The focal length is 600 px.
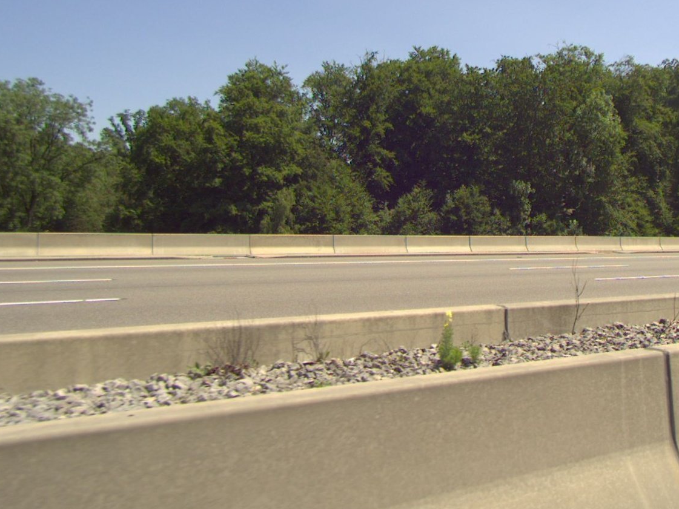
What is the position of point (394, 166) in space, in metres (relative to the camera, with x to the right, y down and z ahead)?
(6.57, -10.12, 70.12)

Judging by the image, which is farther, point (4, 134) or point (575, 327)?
point (4, 134)

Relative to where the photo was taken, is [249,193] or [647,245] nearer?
[647,245]

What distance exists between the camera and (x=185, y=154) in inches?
2446

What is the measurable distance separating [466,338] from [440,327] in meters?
0.24

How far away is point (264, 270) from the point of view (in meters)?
16.1

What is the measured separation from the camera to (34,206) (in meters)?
78.8

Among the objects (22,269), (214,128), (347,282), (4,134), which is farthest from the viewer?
(4,134)

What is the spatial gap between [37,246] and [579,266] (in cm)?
1786

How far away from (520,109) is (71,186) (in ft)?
183

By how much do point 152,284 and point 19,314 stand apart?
3634mm

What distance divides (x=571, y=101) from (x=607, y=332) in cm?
6782

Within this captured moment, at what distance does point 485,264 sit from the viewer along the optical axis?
19307mm

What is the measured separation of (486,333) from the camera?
4696mm

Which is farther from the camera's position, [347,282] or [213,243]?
[213,243]

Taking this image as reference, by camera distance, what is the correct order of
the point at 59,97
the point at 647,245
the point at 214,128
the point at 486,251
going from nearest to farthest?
the point at 486,251
the point at 647,245
the point at 214,128
the point at 59,97

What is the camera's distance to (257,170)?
57083 mm

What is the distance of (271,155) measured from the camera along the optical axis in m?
59.6

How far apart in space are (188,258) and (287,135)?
4186 centimetres

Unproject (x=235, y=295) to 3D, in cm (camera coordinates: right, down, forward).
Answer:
(-189, 71, 1145)

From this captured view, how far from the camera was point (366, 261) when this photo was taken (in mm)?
19776

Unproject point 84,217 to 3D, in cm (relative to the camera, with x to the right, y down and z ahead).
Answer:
(-3309, -484, 8323)

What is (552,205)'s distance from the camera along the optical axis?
64.9 meters
